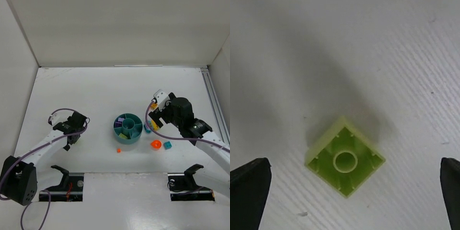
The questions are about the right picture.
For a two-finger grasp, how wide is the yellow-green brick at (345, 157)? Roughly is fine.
~3 cm
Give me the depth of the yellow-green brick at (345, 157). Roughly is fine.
~17 cm
